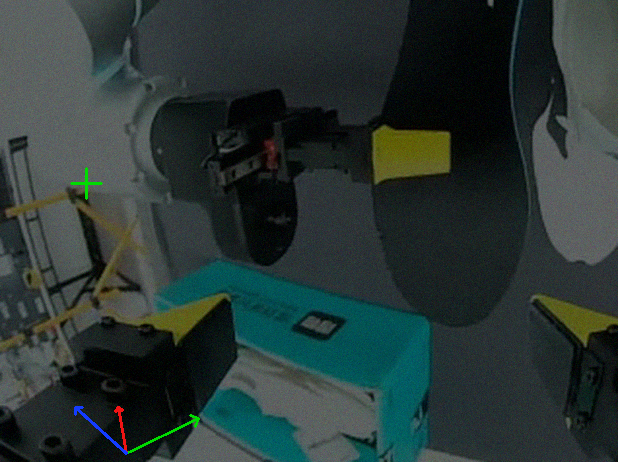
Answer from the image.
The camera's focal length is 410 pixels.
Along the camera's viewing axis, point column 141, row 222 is 35.0 in out.
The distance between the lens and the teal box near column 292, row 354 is 19.1 in.
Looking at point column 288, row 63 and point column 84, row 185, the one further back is point column 288, row 63.
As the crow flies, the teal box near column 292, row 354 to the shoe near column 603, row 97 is 16.9 in.
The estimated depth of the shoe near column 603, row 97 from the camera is 10.5 in.
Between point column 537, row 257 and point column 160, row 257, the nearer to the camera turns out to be point column 537, row 257.
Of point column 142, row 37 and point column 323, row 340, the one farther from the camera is point column 142, row 37.
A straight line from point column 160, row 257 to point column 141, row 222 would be 3.6 in long.
